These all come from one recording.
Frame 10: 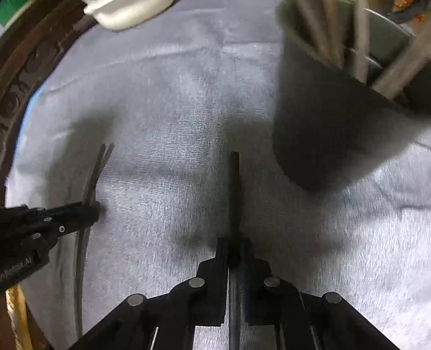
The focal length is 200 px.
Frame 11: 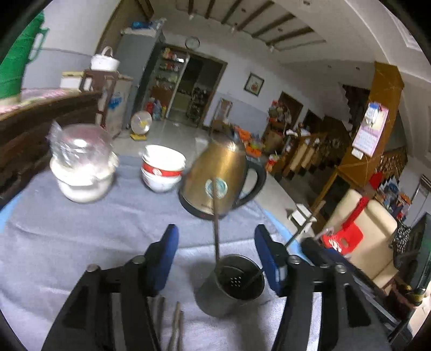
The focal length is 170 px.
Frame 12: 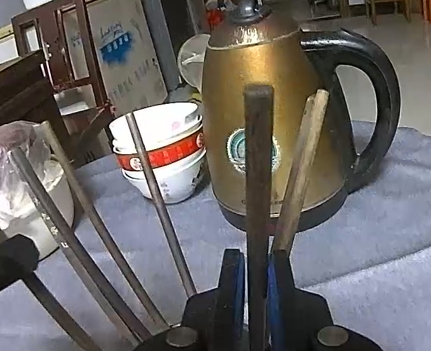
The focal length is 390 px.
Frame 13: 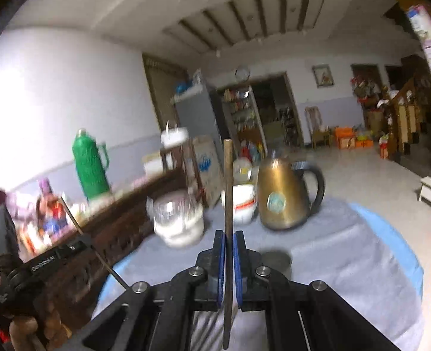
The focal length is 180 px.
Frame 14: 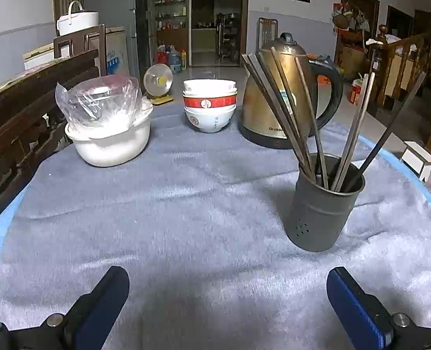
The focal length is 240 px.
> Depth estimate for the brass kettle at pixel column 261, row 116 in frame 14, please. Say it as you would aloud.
forty-six centimetres
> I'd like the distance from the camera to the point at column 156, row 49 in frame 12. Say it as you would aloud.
two hundred sixty-eight centimetres
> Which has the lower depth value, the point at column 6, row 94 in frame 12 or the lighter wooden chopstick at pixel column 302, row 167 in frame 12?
the lighter wooden chopstick at pixel column 302, row 167 in frame 12
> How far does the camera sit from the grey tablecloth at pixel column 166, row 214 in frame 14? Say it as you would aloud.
thirty-four centimetres
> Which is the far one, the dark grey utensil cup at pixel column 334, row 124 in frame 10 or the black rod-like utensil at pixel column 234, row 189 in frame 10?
the black rod-like utensil
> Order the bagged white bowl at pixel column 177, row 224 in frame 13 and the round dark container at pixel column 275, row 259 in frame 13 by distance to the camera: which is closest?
the round dark container
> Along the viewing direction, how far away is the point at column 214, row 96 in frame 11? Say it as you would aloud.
four hundred one centimetres
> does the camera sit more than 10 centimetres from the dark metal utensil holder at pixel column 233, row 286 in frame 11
yes
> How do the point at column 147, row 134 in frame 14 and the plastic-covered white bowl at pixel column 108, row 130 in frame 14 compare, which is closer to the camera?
the plastic-covered white bowl at pixel column 108, row 130 in frame 14
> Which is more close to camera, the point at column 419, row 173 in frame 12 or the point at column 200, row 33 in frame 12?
the point at column 419, row 173 in frame 12
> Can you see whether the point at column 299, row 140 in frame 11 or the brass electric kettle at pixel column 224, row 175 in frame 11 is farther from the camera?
the point at column 299, row 140 in frame 11
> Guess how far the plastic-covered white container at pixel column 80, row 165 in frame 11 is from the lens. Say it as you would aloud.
twenty-five centimetres
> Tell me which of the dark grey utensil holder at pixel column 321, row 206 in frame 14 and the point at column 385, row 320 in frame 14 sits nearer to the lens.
the point at column 385, row 320 in frame 14
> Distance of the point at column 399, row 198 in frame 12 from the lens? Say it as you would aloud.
forty centimetres
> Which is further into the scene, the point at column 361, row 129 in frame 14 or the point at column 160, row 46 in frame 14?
the point at column 160, row 46 in frame 14
